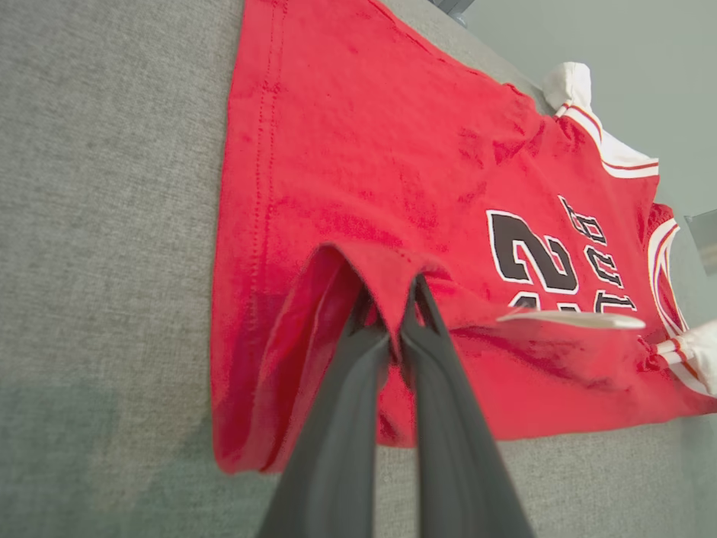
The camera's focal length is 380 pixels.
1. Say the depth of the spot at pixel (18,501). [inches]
~3.5 inches
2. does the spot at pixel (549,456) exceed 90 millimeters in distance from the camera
Yes
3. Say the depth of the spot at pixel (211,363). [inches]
~4.6 inches
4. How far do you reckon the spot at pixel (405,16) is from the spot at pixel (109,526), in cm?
~29.0 centimeters
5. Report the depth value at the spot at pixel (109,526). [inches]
~3.9 inches
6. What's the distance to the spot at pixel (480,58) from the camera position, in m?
~0.284 meters
